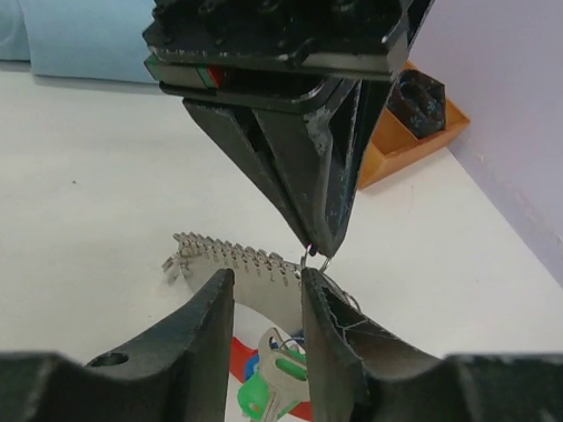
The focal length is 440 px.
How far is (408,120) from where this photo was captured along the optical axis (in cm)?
50.6

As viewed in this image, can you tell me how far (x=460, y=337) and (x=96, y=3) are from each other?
1.437 ft

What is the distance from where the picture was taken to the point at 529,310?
47.8cm

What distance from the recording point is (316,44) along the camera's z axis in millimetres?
94

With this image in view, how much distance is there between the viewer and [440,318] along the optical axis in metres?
0.402

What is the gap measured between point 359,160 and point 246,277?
8.7cm

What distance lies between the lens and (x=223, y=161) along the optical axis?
39.6 cm

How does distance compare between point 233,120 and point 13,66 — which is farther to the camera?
point 13,66

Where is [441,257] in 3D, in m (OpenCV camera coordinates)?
(0.170, 0.049, 0.464)

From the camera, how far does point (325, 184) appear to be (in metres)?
0.131

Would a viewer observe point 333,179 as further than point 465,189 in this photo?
No

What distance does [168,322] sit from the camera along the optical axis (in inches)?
3.72

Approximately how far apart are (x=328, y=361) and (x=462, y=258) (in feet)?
1.465

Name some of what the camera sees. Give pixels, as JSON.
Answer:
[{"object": "keyring", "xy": [240, 261]}]

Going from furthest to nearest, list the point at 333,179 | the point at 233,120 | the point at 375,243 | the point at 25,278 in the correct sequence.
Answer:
the point at 375,243, the point at 25,278, the point at 333,179, the point at 233,120

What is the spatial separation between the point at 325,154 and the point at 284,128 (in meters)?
0.013

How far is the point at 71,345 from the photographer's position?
240 mm

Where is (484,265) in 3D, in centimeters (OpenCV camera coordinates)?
(23.1, 6.3, 49.3)
